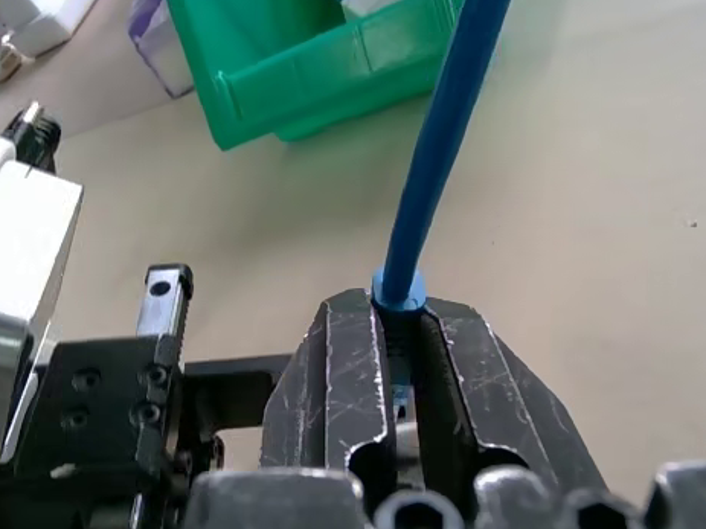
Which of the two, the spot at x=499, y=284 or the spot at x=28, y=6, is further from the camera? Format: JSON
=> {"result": "spot at x=28, y=6"}
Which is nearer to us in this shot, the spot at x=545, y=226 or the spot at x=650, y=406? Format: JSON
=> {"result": "spot at x=650, y=406"}
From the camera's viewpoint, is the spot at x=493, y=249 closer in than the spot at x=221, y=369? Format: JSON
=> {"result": false}
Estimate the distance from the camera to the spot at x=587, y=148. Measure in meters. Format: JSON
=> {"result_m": 0.201}
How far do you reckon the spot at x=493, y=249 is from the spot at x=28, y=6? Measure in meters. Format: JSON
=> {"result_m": 0.569}
